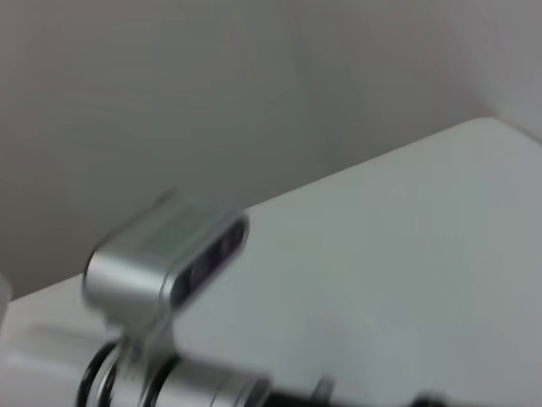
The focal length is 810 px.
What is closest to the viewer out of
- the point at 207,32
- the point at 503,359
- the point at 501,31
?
the point at 503,359

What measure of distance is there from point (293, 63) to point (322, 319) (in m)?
0.580

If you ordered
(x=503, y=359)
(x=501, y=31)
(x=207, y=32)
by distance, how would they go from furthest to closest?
(x=207, y=32), (x=501, y=31), (x=503, y=359)

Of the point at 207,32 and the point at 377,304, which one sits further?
the point at 207,32

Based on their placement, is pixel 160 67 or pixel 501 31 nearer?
pixel 501 31

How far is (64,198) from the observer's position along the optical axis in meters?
1.102

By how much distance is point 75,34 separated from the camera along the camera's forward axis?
3.260ft

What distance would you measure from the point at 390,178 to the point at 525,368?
0.934ft

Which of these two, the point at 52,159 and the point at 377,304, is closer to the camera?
the point at 377,304

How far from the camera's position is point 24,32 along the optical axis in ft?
3.188

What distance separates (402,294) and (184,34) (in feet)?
1.826

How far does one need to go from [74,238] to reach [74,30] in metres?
0.297

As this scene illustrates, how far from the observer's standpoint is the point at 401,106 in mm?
1000

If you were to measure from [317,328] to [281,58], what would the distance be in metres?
0.580

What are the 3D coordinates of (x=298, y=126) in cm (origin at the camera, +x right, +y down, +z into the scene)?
(4.0, -11.2, 117.3)

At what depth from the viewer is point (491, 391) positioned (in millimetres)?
503

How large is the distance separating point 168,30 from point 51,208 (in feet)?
0.939

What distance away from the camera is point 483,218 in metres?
0.662

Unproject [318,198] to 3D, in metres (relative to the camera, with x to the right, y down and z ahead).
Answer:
(0.045, -0.005, 0.764)

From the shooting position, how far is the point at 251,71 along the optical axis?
1101 millimetres

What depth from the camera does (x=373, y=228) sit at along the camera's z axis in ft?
2.281

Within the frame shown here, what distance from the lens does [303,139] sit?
1190mm

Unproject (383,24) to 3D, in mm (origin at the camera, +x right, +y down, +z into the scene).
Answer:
(131, -207, 938)
